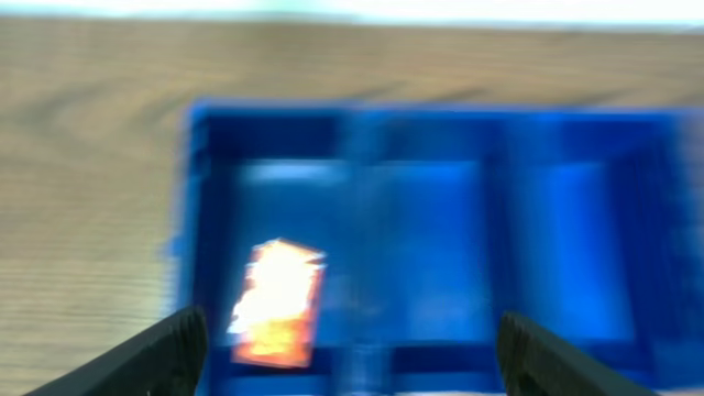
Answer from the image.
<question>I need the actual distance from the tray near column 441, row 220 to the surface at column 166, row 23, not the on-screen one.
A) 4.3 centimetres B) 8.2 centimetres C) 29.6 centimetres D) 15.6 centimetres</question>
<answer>C</answer>
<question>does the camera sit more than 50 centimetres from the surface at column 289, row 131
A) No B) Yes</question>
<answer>A</answer>
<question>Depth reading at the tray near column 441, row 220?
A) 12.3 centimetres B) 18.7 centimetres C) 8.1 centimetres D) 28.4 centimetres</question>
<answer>D</answer>
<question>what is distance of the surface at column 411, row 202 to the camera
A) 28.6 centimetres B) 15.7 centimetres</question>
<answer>A</answer>
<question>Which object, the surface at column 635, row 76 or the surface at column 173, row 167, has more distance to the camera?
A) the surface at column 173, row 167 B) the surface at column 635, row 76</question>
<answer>B</answer>
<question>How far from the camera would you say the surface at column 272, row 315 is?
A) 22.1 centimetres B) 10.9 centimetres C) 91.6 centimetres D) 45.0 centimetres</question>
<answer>A</answer>
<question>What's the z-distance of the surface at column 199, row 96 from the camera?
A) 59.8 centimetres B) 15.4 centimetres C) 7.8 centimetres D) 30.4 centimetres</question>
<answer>D</answer>
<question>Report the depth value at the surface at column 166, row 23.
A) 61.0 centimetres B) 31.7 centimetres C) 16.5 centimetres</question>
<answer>B</answer>
